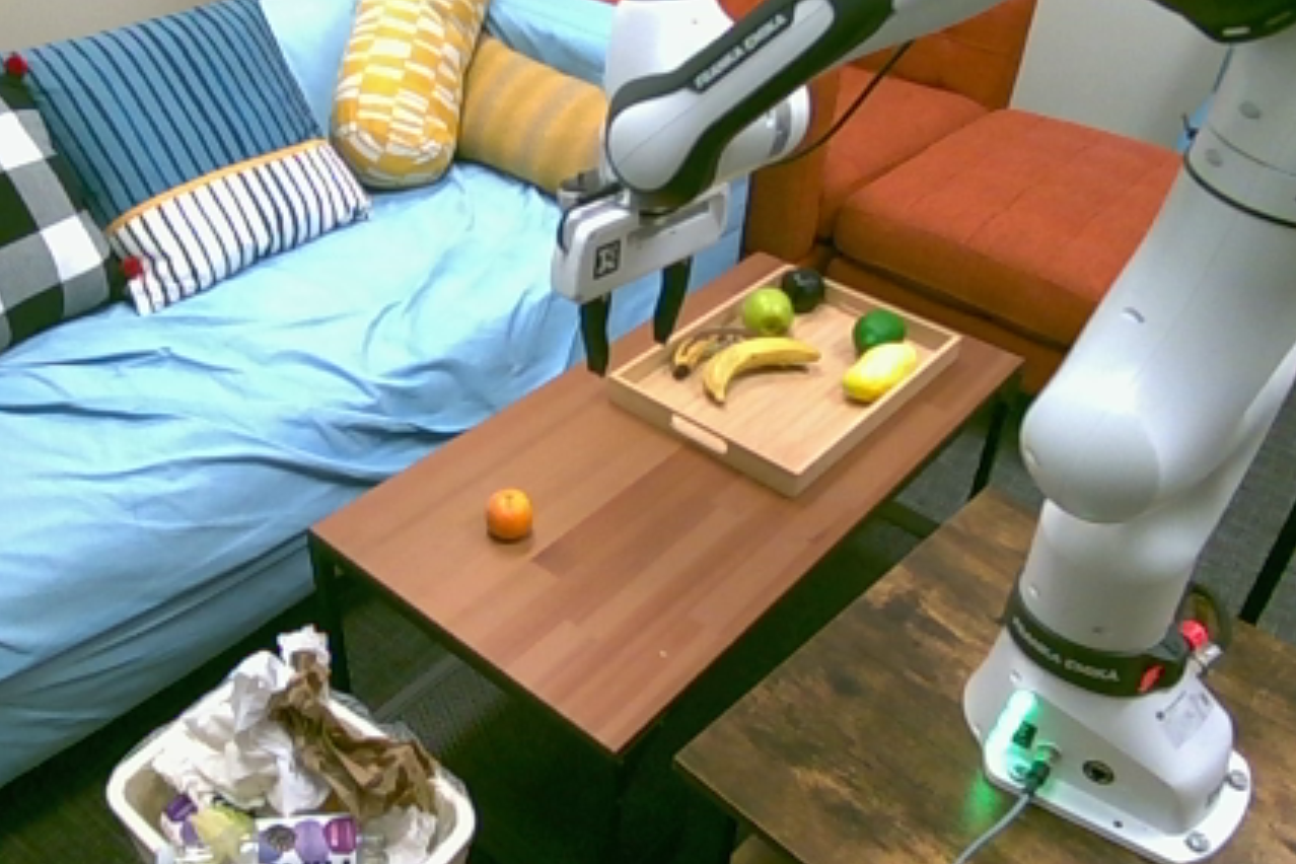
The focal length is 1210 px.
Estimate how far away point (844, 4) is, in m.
0.77
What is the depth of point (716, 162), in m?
0.89
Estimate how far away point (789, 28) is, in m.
0.79
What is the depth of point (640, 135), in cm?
87.9
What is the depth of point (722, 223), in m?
1.14
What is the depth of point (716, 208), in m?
1.13
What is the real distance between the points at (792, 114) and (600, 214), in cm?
18.2
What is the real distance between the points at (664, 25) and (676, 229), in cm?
20.6
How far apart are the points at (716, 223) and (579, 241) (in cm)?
18.1
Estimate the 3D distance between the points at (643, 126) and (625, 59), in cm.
12.4
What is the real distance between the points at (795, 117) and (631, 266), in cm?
20.6
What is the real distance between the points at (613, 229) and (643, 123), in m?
0.17
